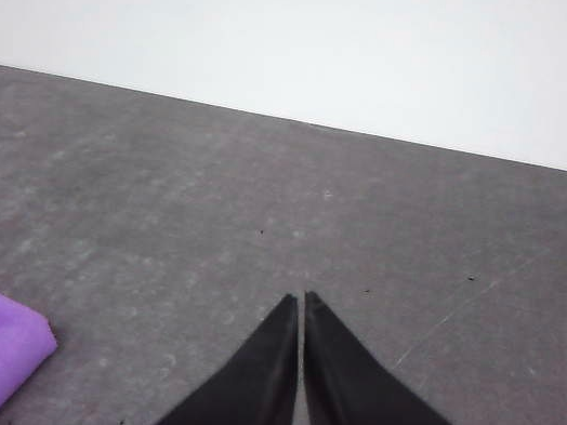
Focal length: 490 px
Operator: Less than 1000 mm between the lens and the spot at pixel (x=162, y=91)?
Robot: Yes.
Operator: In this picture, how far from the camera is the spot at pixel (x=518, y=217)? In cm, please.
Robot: ~60.0 cm.
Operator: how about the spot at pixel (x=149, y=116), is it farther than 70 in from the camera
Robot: No.
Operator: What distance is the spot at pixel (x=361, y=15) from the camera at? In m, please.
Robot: ~0.670 m.
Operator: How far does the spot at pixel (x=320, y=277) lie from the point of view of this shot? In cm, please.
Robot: ~49.0 cm.
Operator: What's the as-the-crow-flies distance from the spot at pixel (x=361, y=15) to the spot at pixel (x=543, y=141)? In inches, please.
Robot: ~12.5 in.
